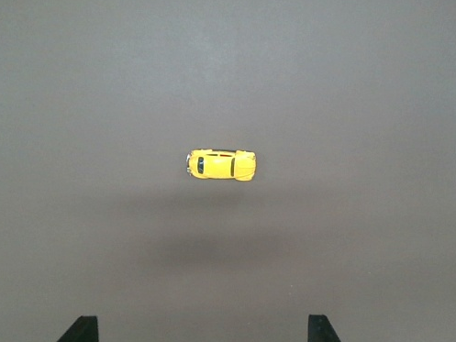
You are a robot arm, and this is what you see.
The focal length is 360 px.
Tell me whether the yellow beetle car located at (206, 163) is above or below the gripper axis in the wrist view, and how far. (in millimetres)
up: 63
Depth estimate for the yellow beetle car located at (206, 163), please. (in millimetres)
552
